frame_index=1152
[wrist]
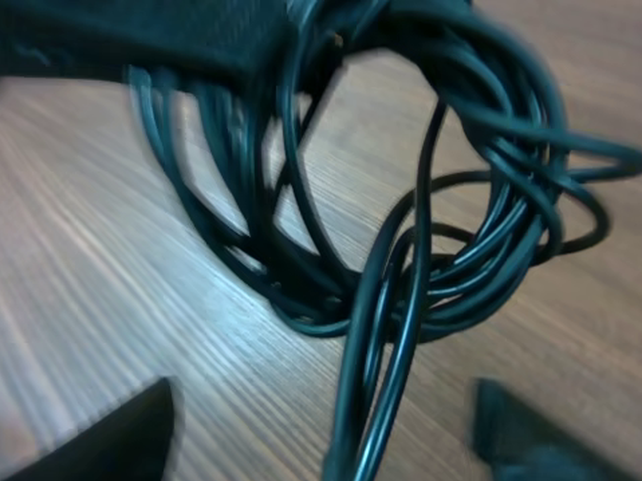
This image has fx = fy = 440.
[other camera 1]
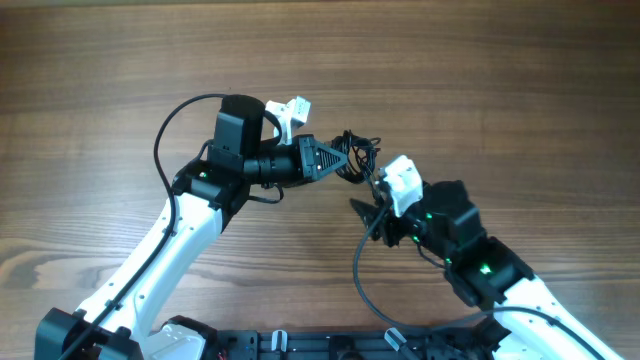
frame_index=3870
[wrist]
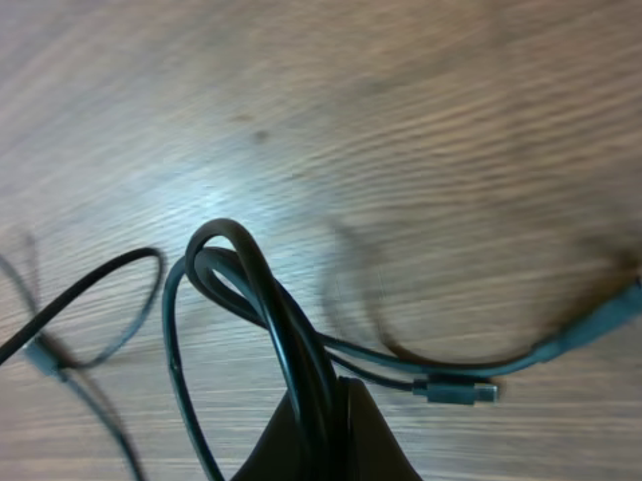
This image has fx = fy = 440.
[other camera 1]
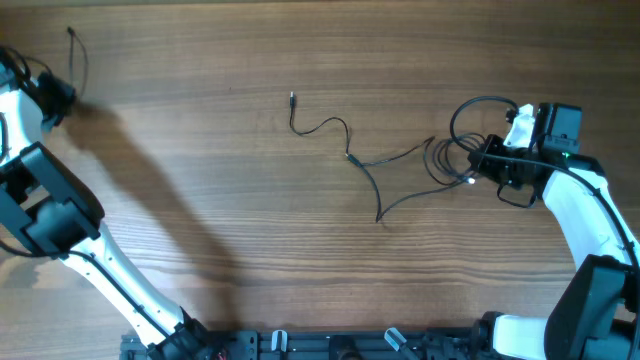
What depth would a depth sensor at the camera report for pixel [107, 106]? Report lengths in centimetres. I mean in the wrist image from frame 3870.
22.9

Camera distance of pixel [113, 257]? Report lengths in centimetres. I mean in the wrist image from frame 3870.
23.5

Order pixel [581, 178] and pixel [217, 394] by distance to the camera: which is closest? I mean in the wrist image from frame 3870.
pixel [581, 178]

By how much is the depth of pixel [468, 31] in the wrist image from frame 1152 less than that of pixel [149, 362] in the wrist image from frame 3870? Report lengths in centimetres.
13.8

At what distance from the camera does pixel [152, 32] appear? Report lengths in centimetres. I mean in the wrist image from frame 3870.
21.0

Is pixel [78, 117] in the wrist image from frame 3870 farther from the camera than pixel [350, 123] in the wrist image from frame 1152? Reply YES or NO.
NO

